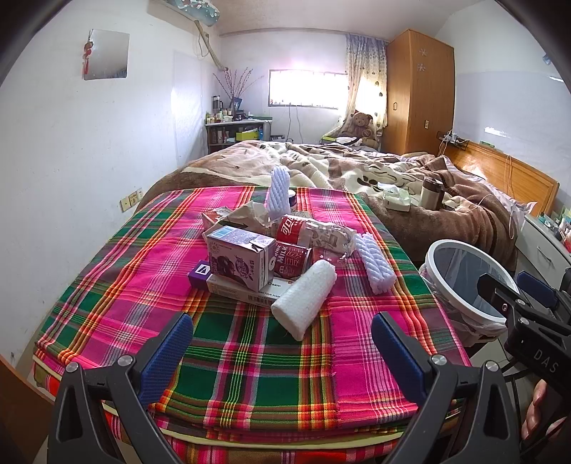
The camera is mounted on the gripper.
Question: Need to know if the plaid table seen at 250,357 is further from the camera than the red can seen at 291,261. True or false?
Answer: False.

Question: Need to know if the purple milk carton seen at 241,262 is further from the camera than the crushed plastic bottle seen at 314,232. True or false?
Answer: False.

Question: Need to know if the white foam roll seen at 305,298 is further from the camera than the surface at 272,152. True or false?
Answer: False.

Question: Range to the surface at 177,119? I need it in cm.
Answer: 156.2 centimeters.

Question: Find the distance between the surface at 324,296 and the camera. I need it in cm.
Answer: 23.6 centimeters.

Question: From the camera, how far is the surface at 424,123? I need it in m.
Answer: 1.536 meters.

